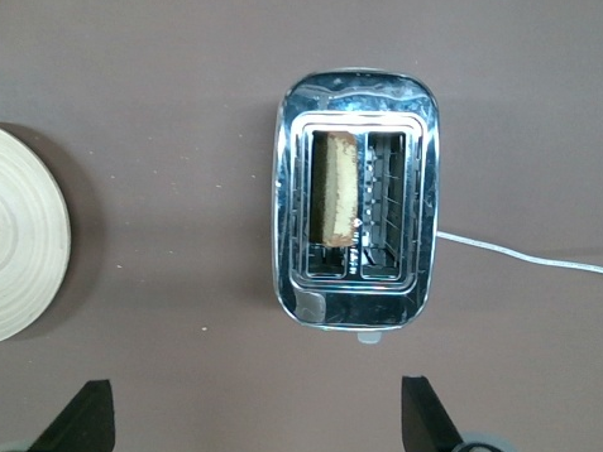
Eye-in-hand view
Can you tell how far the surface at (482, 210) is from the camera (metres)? 0.632 m.
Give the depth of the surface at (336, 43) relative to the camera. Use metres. Roughly 0.610 m from the viewpoint.
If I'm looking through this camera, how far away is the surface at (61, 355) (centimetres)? Estimated at 68.1 cm.
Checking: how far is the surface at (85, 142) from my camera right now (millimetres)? Roughly 639 mm.
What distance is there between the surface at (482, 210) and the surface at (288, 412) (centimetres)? approx 37.6 cm
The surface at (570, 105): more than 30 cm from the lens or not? yes
